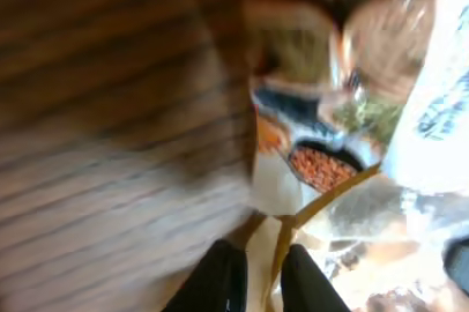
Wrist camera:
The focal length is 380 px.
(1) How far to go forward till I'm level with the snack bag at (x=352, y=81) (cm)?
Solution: 0.9 centimeters
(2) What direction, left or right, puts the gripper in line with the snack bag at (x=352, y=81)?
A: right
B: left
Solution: A
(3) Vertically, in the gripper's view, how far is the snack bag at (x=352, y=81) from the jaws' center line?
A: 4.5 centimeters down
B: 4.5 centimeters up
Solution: B
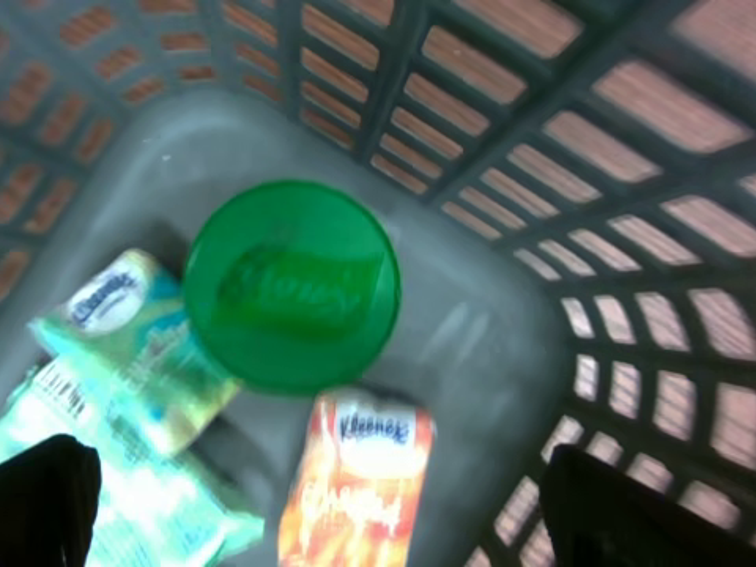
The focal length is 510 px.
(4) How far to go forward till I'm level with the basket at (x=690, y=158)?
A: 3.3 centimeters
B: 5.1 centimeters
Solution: A
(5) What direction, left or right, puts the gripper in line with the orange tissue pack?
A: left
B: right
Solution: B
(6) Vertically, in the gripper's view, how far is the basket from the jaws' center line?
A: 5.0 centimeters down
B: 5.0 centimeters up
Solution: B
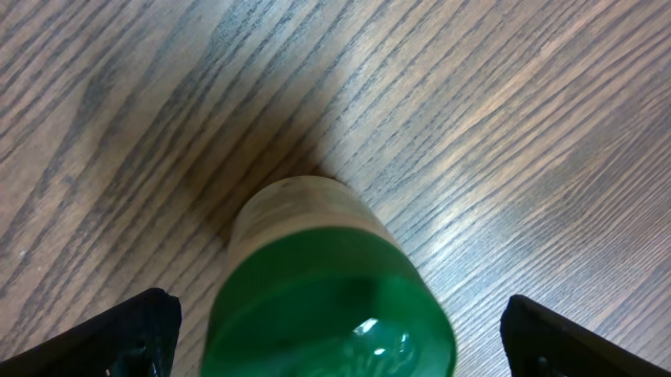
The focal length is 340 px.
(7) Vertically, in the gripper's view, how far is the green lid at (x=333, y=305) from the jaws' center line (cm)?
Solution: 1.5 centimeters up
